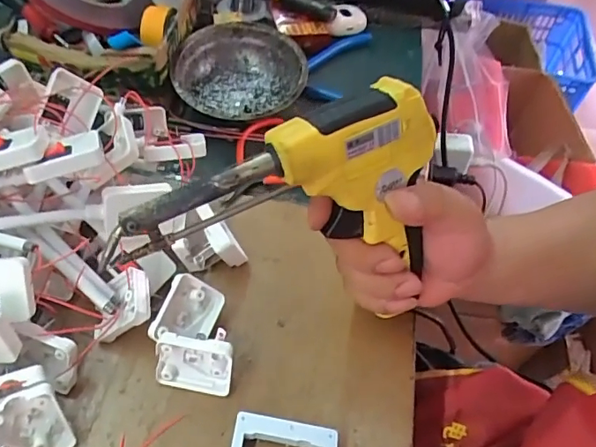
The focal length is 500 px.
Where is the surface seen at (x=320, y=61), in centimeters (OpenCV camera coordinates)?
(2.3, -17.6, 55.0)

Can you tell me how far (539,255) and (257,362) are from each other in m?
0.211

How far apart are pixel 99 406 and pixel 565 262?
0.333 meters

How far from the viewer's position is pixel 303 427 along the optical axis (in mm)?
295

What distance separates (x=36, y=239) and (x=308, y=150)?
0.195m

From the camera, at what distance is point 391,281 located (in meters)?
0.310

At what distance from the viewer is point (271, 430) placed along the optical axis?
0.292m

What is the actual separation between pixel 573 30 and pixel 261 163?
162.5 centimetres

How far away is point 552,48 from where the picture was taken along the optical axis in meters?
1.649

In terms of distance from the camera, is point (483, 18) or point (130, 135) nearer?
point (130, 135)

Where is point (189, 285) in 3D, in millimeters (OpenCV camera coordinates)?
(-74, 42, 331)

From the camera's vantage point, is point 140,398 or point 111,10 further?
point 111,10

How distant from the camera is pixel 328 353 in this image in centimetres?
34.5

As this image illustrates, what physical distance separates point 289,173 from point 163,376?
0.523 ft

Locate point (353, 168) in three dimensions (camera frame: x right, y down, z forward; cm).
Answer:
(2.9, -2.9, 27.1)

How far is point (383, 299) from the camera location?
31.9 centimetres

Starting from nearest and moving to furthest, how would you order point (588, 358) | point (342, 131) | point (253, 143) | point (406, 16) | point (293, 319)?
point (342, 131), point (293, 319), point (253, 143), point (406, 16), point (588, 358)

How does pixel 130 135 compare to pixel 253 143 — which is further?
pixel 253 143

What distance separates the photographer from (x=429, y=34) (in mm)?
610

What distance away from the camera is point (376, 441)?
311 millimetres

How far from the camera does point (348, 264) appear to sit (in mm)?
313

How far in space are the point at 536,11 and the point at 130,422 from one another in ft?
5.496

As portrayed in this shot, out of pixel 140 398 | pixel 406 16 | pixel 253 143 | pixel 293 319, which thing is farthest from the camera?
pixel 406 16
